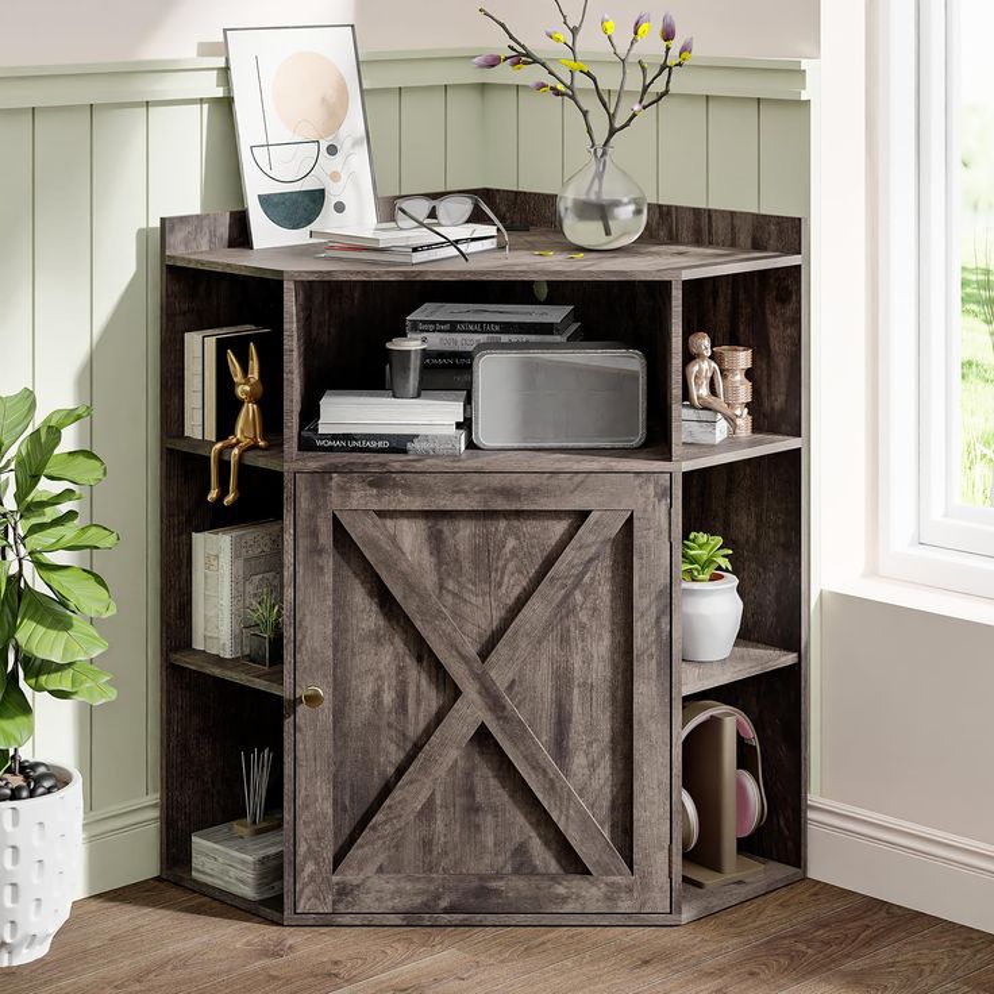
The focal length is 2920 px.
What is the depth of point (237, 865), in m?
5.122
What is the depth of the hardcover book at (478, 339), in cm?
501.8
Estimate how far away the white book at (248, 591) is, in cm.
512.6
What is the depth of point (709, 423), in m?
4.980
